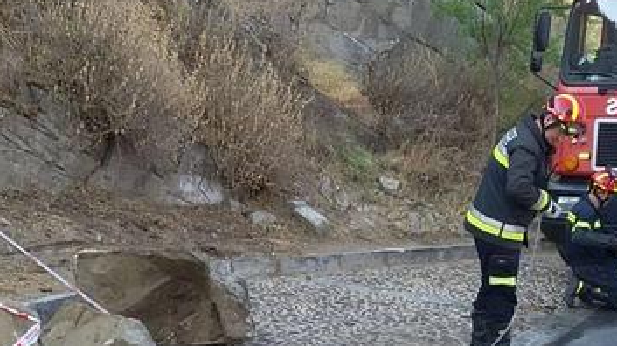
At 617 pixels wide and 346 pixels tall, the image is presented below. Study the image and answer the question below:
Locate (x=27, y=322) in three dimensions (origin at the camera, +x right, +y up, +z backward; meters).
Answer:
(-1.39, -0.74, -4.78)

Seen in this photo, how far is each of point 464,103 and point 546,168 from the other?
765cm

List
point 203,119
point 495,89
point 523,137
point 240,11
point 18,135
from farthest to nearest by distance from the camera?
point 495,89
point 240,11
point 203,119
point 18,135
point 523,137

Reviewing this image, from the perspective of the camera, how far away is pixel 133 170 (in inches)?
370

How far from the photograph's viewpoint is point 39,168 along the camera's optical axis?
8.60 meters

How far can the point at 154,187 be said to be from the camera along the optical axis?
9.53 meters

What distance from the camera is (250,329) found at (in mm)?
6180

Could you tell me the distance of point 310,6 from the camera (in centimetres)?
1615

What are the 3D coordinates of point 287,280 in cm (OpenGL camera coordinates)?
(-19, -96, -877)

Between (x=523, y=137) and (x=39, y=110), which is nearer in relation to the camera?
(x=523, y=137)

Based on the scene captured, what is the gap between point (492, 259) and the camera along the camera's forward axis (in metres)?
6.53

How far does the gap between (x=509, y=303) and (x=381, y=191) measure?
19.1 ft

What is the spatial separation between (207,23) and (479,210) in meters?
5.64

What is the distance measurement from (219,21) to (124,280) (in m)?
6.04

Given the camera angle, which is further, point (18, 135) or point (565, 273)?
point (565, 273)

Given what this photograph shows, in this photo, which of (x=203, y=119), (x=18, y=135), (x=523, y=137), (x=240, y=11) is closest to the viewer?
(x=523, y=137)

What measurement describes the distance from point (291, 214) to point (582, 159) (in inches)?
120

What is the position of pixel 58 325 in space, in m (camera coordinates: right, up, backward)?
(-1.38, -0.84, -5.33)

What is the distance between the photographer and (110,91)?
891cm

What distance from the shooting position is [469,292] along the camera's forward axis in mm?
9015

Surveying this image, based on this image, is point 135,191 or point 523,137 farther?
point 135,191

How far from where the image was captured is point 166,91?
916 centimetres

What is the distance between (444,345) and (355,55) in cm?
960
